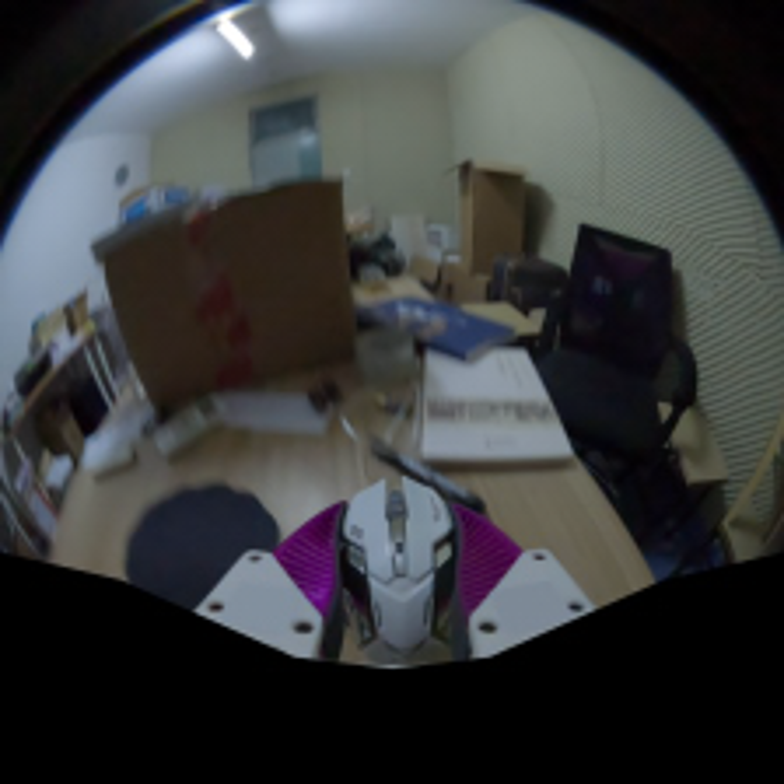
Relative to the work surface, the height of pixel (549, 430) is 0.016 meters.
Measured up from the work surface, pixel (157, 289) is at 0.213 meters.
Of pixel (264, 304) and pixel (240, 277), pixel (264, 304) is lower.
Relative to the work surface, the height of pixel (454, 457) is 0.015 meters.
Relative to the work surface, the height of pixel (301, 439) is 0.000 meters.
